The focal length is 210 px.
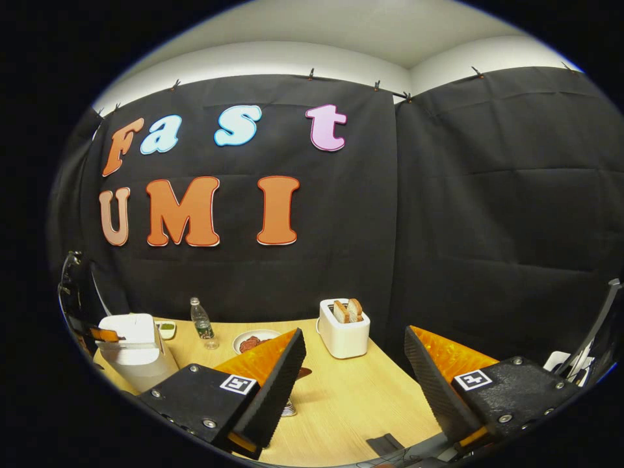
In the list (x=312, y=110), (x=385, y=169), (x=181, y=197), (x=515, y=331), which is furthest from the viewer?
(x=385, y=169)

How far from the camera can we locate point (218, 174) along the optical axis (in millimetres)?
734

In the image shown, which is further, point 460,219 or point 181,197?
point 181,197

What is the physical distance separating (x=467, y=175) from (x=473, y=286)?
18.73 inches

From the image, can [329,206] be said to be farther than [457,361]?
Yes

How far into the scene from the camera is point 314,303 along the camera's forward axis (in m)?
0.88

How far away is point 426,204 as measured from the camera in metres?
0.78

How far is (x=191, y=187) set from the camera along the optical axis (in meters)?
0.71

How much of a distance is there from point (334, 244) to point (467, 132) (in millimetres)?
788

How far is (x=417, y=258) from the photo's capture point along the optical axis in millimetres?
800

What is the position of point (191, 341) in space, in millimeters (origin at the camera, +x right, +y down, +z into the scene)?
(-488, 445, 596)

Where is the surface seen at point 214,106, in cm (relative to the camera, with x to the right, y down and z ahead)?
(-47.0, -62.2, 68.2)

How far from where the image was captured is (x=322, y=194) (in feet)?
2.75

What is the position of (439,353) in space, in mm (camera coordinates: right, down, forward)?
(69, 80, 85)

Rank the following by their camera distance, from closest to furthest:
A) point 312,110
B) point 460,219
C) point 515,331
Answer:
1. point 515,331
2. point 460,219
3. point 312,110

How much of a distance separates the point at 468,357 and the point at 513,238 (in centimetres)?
65.2

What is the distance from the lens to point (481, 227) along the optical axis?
54.0cm

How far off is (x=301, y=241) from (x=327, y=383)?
59.6 cm

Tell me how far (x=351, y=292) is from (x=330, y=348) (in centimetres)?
40.9

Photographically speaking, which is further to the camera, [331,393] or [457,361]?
[331,393]

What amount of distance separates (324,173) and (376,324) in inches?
34.11

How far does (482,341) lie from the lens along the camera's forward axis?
1.484 ft

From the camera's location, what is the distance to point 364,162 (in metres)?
0.86
